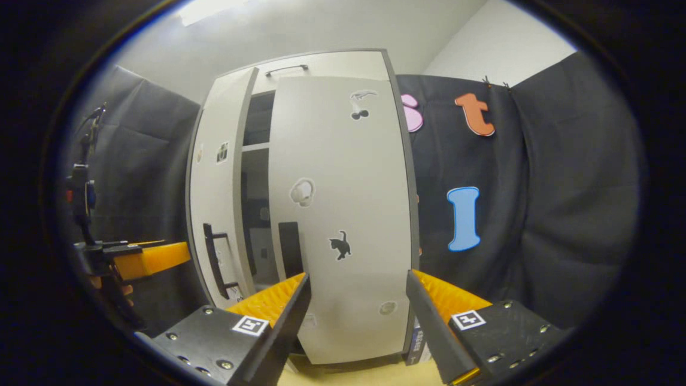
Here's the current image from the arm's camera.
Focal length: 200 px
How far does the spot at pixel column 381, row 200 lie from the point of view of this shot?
It's 0.340 m away.

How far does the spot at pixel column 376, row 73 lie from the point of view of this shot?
It's 0.378 m away.

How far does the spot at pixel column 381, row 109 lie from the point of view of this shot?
It's 0.352 m away.

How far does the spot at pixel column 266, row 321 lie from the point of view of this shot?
It's 0.068 m away.

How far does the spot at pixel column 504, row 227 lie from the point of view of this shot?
It's 0.609 m away.

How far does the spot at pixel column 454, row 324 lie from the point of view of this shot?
It's 0.058 m away.

